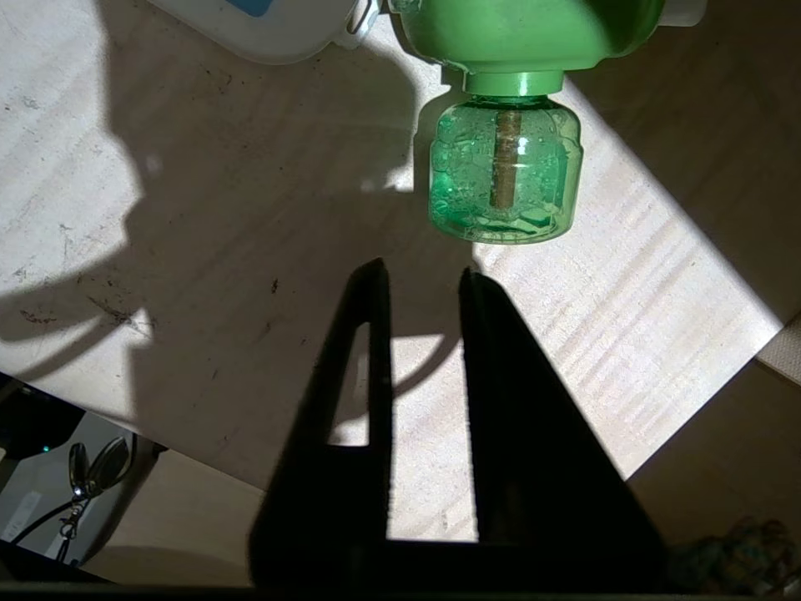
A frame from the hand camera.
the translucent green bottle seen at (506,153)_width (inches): 1.6
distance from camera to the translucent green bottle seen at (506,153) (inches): 5.7
